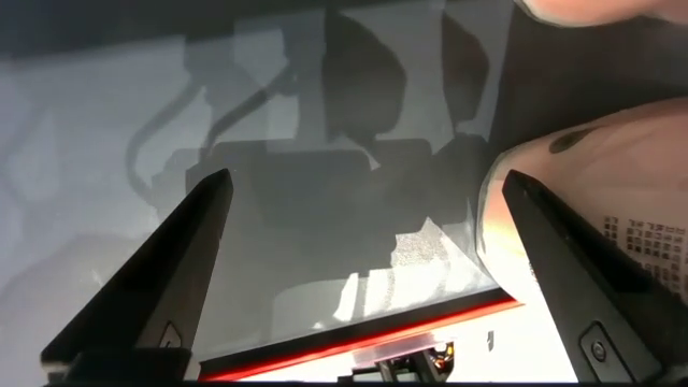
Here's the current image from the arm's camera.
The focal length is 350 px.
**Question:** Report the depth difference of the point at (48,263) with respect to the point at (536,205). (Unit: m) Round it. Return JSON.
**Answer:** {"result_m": 0.04}

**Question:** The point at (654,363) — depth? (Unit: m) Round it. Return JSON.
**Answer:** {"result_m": 0.06}

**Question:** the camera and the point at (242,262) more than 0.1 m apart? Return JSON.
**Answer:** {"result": true}

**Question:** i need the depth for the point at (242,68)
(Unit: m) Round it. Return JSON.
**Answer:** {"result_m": 0.15}

